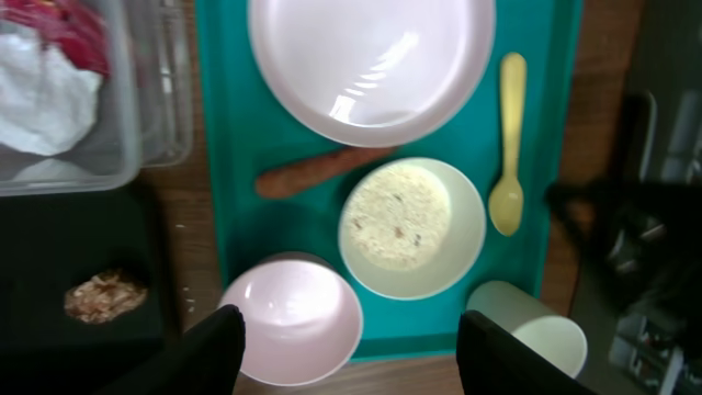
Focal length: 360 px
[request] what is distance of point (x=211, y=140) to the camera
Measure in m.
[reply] Looking through the camera, point (x=211, y=140) is about 0.285 metres away.
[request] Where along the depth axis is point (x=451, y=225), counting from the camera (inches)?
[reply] The camera is separated from point (x=451, y=225) by 12.6 inches.
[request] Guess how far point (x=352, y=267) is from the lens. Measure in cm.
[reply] The distance from the camera to point (x=352, y=267) is 29.9 centimetres.
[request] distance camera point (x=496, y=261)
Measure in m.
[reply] The range from the camera to point (x=496, y=261) is 0.353 metres.
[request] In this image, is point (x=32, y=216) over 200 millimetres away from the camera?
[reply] Yes
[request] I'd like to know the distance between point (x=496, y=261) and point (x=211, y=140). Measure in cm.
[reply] The straight-line distance between point (x=496, y=261) and point (x=211, y=140) is 28.7 centimetres.
